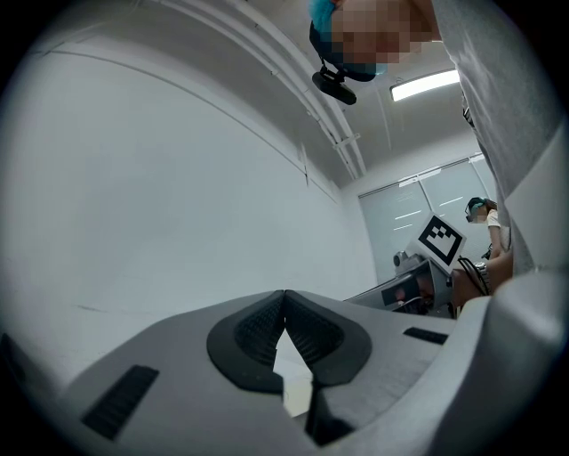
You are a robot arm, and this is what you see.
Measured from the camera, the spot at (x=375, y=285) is 1.596m away.
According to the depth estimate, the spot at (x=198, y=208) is 0.460m from the camera.
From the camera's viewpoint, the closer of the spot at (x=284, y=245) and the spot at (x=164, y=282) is the spot at (x=164, y=282).
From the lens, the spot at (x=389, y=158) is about 1.767m away.
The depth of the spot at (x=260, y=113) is 1.037m.
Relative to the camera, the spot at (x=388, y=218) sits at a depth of 1.696m.
